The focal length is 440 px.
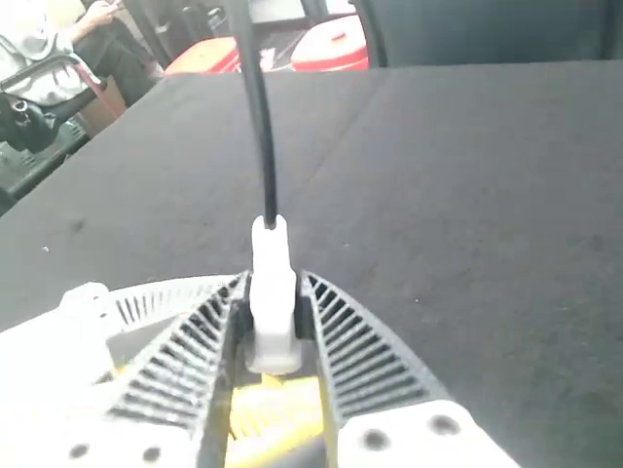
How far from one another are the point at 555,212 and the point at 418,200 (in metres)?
0.09

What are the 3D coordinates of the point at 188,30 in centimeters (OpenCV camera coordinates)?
(-60.2, -100.7, 227.5)

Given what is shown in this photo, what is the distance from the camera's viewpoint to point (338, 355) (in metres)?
0.10

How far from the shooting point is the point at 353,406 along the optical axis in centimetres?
8.3

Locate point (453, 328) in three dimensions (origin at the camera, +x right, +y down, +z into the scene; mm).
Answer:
(84, 57, 253)

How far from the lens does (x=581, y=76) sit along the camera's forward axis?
36.4cm

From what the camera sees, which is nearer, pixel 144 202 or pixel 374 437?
pixel 374 437

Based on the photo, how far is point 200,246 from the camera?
1.300ft

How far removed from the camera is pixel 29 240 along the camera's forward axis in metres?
0.53

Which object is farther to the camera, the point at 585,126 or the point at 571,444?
the point at 585,126

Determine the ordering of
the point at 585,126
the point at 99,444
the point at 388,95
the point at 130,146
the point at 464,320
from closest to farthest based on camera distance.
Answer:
the point at 99,444
the point at 464,320
the point at 585,126
the point at 388,95
the point at 130,146

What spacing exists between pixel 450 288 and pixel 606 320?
0.08 meters

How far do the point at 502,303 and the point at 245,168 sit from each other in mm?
290

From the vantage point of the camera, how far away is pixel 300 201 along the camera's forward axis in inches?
15.18

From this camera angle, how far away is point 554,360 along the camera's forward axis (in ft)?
0.73

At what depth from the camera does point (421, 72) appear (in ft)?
1.51

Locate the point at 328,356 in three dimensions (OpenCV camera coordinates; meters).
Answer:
(0.005, 0.028, 0.097)

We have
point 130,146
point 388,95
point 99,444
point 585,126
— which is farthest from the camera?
point 130,146

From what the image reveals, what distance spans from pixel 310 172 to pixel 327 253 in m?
0.11

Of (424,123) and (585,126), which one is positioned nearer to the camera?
(585,126)

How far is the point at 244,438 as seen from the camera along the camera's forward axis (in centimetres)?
12.7

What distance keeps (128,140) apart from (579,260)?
1.880 feet

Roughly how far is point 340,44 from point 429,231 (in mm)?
1031
